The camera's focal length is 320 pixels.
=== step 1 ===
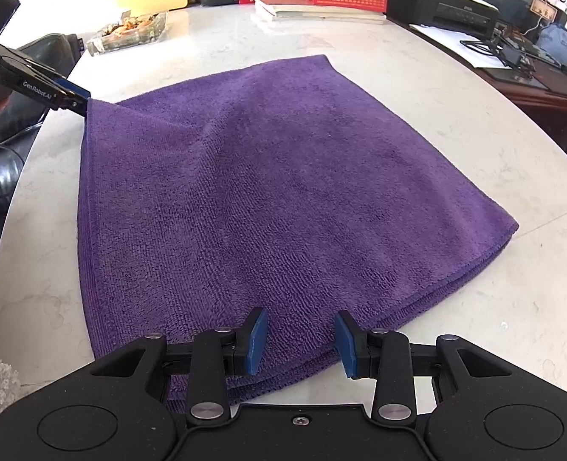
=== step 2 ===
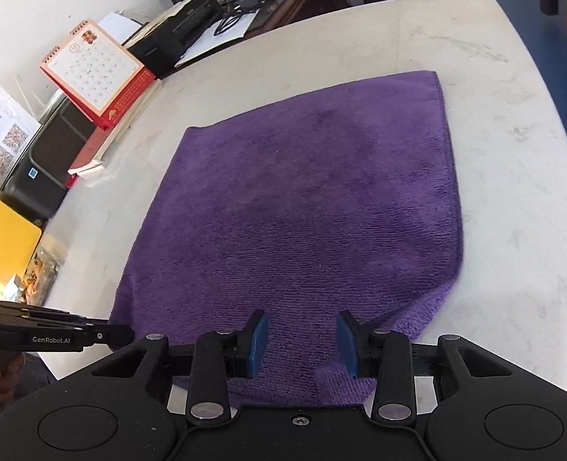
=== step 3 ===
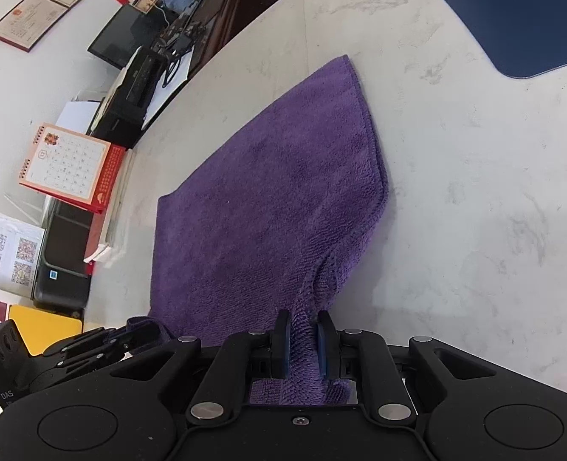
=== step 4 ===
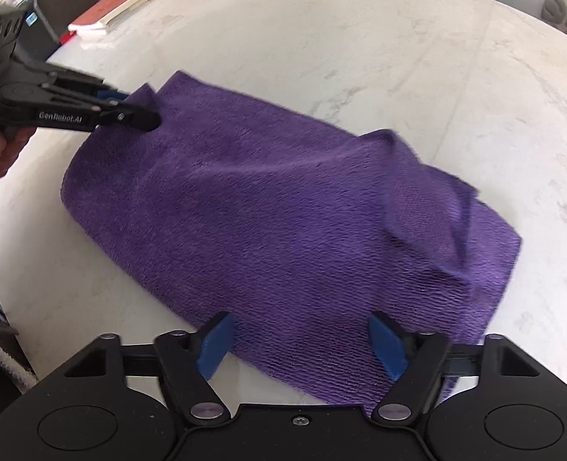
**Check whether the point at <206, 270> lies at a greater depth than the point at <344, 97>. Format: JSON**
{"value": false}

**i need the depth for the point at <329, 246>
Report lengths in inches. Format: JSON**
{"value_in": 6.6}

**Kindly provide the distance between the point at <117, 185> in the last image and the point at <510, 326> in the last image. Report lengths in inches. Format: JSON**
{"value_in": 11.5}

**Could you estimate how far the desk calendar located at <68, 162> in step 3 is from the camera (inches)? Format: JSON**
{"value_in": 24.6}

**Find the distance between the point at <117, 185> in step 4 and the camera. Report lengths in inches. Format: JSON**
{"value_in": 9.0}

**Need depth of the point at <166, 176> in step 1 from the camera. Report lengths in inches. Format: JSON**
{"value_in": 8.2}

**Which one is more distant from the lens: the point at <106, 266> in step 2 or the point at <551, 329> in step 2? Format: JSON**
{"value": "point at <106, 266> in step 2"}

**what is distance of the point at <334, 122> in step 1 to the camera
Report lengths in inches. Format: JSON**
{"value_in": 10.1}

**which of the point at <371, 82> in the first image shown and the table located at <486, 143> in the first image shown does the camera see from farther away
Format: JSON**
{"value": "point at <371, 82> in the first image shown"}

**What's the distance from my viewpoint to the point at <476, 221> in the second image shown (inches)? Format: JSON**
{"value_in": 7.1}

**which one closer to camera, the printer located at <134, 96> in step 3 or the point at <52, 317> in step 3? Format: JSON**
{"value": "point at <52, 317> in step 3"}

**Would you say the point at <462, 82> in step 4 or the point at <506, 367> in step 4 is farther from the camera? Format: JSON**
{"value": "point at <462, 82> in step 4"}

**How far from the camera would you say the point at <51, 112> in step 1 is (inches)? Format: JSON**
{"value_in": 12.9}

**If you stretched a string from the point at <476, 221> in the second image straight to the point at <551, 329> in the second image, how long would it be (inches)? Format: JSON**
{"value_in": 3.4}

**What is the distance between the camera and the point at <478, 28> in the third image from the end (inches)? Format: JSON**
{"value_in": 11.0}

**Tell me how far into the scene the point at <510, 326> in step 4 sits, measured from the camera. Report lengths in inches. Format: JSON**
{"value_in": 5.7}

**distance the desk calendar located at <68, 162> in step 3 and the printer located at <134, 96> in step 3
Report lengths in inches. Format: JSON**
{"value_in": 14.3}

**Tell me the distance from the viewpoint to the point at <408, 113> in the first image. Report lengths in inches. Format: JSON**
{"value_in": 12.6}

